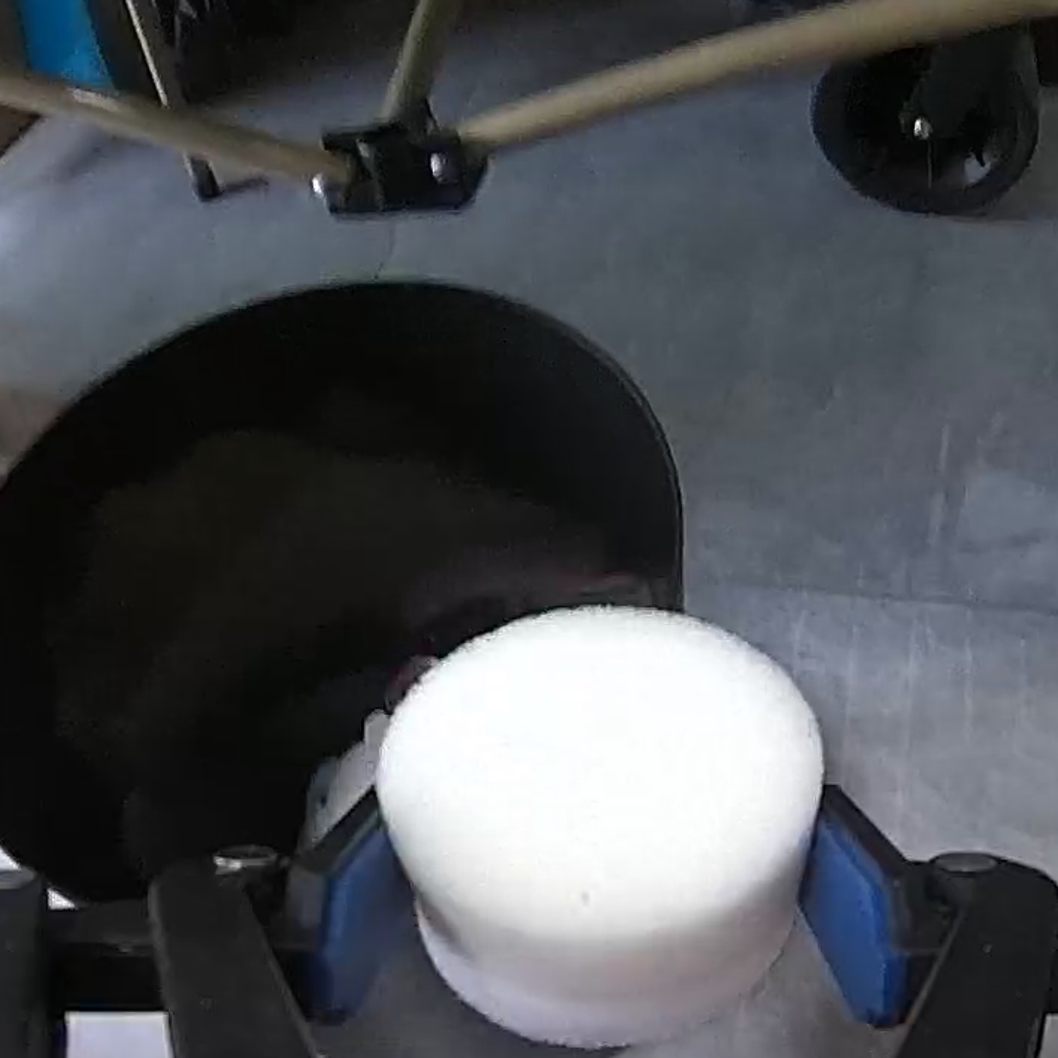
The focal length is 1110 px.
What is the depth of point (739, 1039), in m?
0.45
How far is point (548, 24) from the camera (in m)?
1.03
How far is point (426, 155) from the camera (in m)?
0.32
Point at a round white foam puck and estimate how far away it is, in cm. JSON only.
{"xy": [600, 788], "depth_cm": 12.1}
